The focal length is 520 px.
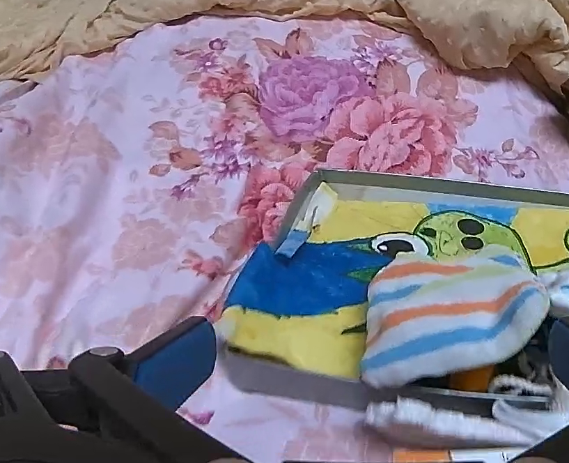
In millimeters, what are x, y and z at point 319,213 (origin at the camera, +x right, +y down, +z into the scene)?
(33, -17, 493)

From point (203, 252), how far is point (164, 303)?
6.6cm

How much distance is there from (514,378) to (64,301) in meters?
0.301

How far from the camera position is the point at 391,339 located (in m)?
0.289

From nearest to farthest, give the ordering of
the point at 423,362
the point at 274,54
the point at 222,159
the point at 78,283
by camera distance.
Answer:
the point at 423,362 < the point at 78,283 < the point at 222,159 < the point at 274,54

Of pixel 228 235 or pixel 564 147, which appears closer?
pixel 228 235

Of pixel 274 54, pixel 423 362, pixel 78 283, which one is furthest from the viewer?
pixel 274 54

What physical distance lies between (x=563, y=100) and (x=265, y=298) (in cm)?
47.7

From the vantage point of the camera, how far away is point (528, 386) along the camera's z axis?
0.261 metres

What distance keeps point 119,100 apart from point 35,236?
0.689 feet

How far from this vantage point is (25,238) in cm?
37.7

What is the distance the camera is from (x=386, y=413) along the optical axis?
10.29 inches

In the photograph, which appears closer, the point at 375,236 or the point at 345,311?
the point at 345,311

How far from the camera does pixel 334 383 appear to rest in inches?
12.03

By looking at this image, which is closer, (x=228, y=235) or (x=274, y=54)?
(x=228, y=235)

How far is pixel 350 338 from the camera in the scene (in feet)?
1.222

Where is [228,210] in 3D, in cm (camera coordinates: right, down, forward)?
(-5.0, -1.9, 46.7)

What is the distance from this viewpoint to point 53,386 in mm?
94

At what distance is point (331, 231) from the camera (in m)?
0.484

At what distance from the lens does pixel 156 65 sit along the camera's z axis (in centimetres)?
57.7

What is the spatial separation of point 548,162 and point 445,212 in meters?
0.163

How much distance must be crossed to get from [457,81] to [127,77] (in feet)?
1.275

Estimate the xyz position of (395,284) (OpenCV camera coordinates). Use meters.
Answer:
(0.073, 0.035, 0.342)
